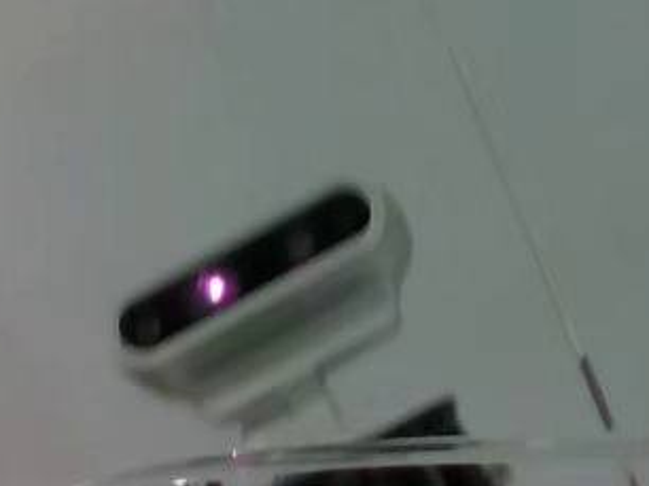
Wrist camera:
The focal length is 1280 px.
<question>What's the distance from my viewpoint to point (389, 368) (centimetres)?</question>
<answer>74.0 cm.</answer>
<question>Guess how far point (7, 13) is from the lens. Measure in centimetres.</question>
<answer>75.2 cm.</answer>
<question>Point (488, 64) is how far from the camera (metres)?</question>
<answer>0.711 m.</answer>
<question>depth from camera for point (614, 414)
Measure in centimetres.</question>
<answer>72.5 cm.</answer>
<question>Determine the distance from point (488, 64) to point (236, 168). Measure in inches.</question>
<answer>6.1 in.</answer>
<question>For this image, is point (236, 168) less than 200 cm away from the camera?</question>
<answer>Yes.</answer>
